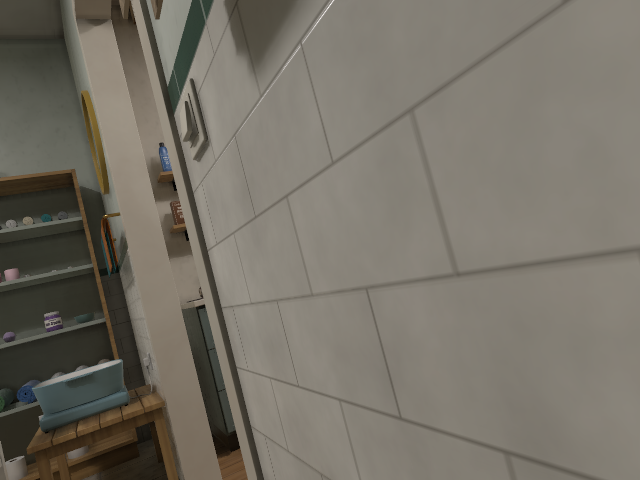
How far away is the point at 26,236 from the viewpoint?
287.7cm

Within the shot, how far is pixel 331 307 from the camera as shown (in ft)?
1.339

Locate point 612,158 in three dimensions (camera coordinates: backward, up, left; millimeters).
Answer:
(-174, 31, -111)

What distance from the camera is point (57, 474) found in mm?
2574

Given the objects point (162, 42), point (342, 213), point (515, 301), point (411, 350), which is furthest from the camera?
point (162, 42)

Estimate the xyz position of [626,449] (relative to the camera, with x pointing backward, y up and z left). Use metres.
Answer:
(-0.193, -0.088, -0.129)

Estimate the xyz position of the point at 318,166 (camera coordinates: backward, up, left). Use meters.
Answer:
(-0.377, 0.060, 0.001)

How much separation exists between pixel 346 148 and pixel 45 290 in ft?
10.439

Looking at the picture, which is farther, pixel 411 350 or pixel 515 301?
pixel 411 350

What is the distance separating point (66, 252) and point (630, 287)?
11.053 ft

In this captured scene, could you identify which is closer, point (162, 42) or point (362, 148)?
point (362, 148)

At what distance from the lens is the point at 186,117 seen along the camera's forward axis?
2.134 ft

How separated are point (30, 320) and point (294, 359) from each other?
298.9 centimetres

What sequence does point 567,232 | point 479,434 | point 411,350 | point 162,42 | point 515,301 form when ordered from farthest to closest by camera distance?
point 162,42
point 411,350
point 479,434
point 515,301
point 567,232

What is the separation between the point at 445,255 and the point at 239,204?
0.360 meters

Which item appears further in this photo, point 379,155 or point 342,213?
point 342,213

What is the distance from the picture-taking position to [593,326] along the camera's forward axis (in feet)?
0.638

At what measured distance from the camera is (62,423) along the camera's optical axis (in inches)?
80.05

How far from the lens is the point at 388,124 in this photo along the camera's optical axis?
0.287 m

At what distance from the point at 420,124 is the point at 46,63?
3.695 m

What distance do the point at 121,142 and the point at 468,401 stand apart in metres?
2.032

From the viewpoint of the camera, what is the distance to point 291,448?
59.1 centimetres

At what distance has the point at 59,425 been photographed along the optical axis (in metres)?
2.028
